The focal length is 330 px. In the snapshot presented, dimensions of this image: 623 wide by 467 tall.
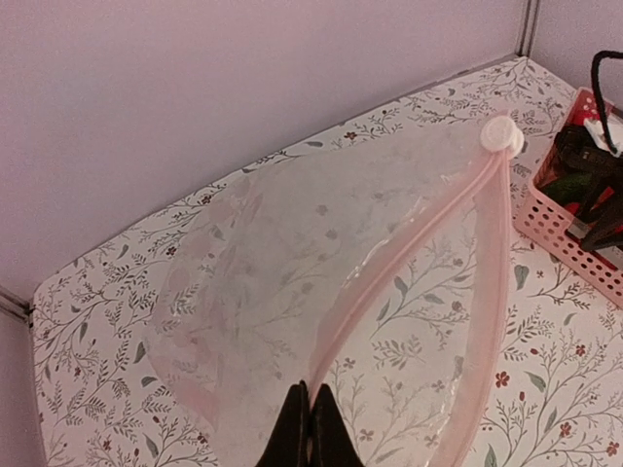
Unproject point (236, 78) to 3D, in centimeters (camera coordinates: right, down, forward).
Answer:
(-9.5, -19.9, 40.0)

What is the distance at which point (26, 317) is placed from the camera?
440 millimetres

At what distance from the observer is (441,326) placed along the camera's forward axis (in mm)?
288

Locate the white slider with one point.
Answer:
[503,134]

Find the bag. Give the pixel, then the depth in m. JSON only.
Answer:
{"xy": [282, 262], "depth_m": 0.391}

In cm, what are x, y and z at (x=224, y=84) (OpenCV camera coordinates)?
(-11.0, -19.1, 39.8)

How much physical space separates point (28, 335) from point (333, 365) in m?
0.531

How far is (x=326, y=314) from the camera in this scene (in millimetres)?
332

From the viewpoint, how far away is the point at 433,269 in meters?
0.321

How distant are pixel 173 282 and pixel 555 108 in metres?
0.694

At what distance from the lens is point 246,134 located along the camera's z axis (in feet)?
1.551

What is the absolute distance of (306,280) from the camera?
368mm

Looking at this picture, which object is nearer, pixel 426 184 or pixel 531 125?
pixel 426 184

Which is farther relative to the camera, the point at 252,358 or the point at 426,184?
the point at 426,184

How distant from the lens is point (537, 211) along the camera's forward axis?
30.8cm

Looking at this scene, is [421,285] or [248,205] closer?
[421,285]

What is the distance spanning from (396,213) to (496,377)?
0.677 feet

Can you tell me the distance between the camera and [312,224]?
400 millimetres

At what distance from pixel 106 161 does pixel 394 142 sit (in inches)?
15.40
